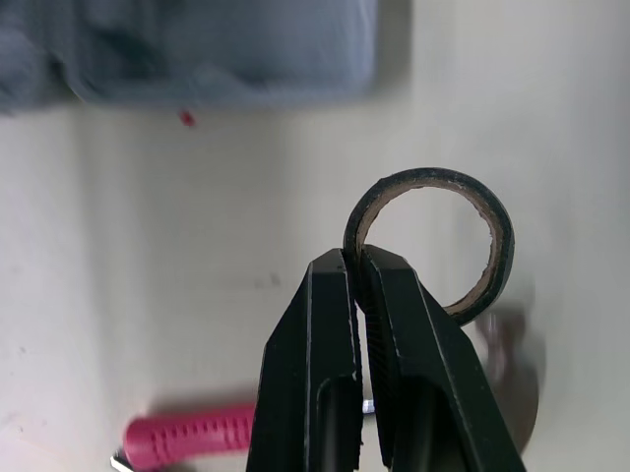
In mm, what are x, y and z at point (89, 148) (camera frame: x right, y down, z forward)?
(-96, -37, 162)

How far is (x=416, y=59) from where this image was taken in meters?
0.150

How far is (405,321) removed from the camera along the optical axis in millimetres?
66

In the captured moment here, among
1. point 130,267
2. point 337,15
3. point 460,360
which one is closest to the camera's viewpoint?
point 460,360

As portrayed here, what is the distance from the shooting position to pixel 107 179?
0.535ft

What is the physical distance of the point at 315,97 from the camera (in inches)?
5.65

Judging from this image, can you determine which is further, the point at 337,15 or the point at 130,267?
the point at 130,267

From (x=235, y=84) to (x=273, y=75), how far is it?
0.015m

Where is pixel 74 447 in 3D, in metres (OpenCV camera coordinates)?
(-0.114, 0.101, 0.179)

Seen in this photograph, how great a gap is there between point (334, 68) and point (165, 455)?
0.177 metres

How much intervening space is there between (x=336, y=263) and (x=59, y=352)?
6.31 inches

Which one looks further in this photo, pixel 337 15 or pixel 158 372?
pixel 158 372

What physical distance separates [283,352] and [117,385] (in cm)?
14.8

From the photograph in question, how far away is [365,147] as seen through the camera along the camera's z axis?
15.3cm

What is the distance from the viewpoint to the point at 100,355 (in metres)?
0.174

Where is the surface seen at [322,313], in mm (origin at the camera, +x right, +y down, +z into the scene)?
(1, 14, 68)

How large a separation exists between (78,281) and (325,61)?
142mm

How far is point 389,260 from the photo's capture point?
0.270ft

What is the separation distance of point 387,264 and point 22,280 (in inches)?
6.87

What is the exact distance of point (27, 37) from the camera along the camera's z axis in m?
0.144

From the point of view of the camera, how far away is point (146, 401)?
175 millimetres

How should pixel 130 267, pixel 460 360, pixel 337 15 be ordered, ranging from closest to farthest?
pixel 460 360, pixel 337 15, pixel 130 267

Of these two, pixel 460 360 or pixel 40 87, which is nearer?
pixel 460 360
